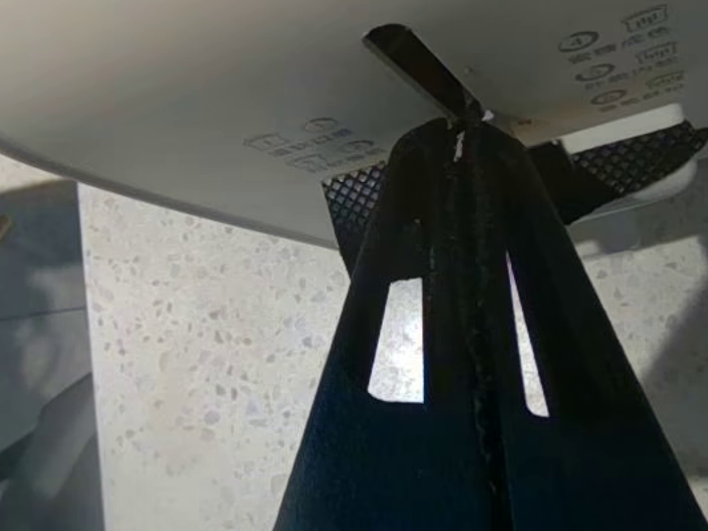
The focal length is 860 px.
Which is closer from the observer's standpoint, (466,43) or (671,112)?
(466,43)

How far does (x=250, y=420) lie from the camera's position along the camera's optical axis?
0.880 feet

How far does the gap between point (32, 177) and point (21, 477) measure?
2.943ft

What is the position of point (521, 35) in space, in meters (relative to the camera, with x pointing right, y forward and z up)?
(0.020, 0.100, 0.027)

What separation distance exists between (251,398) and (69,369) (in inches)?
46.22

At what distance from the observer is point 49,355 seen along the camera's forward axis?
1379mm

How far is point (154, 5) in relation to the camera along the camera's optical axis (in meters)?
0.09

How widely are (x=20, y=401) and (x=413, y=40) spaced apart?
56.21 inches

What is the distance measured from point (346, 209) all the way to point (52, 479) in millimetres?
1027

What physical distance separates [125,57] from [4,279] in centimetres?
143.1

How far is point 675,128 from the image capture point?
14.2 centimetres

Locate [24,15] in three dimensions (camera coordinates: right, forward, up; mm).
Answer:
(-37, 95, 28)

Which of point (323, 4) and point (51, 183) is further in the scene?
point (51, 183)

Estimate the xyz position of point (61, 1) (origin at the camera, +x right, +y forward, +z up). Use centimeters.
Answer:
(-3.2, 9.3, 2.9)

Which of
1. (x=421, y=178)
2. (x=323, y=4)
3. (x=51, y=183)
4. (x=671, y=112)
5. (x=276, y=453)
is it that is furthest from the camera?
(x=51, y=183)

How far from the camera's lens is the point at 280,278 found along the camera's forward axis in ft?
0.87

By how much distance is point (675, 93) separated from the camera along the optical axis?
13.0 cm

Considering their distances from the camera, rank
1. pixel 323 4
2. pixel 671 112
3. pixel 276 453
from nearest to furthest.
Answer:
pixel 323 4, pixel 671 112, pixel 276 453

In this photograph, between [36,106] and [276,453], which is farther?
[276,453]

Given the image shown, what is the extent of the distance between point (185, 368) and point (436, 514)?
0.687 ft

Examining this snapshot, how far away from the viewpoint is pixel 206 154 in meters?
0.12

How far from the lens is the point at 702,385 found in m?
0.22

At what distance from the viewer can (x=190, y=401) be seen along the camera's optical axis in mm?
277
